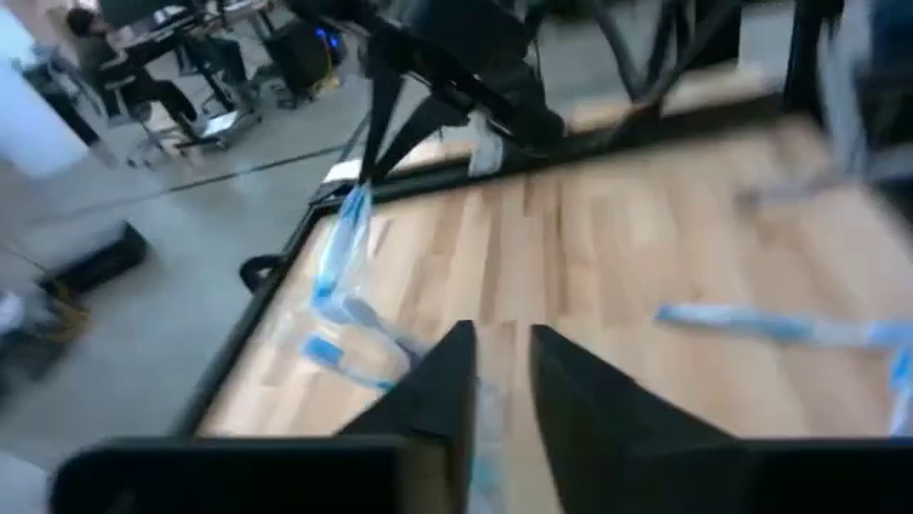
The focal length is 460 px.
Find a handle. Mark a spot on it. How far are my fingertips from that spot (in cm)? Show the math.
Where the fingertips would meet: pixel (503, 342), depth ~ 11.0 cm
Handle: pixel (254, 270), depth ~ 69.3 cm
Ahead = object depth - fingertip depth = 69.3 - 11.0 = 58.3 cm
Right of the fingertips ~ -32.0 cm
Down from the fingertips ~ -0.5 cm
Straight-line distance = sqrt(ahead**2 + right**2 + down**2) = sqrt(58.3**2 + (-32.0)**2 + (-0.5)**2) = 66.5 cm
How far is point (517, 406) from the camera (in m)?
0.42
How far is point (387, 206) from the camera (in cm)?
75.6
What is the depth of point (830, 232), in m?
0.45
